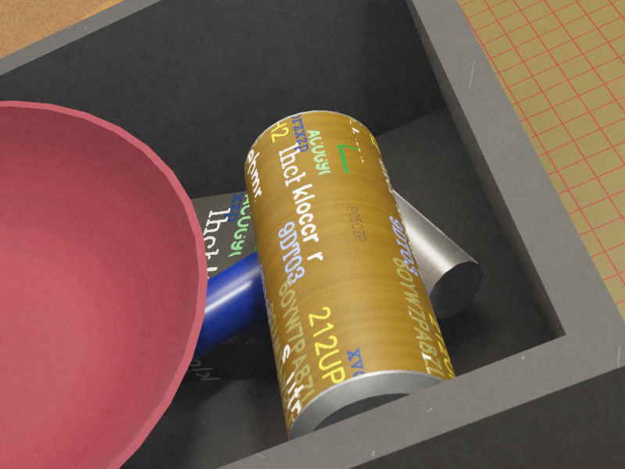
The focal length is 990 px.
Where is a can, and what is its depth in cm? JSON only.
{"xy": [337, 273], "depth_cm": 30.1}
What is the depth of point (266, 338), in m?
0.402
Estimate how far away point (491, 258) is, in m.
0.415
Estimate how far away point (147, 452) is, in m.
0.419
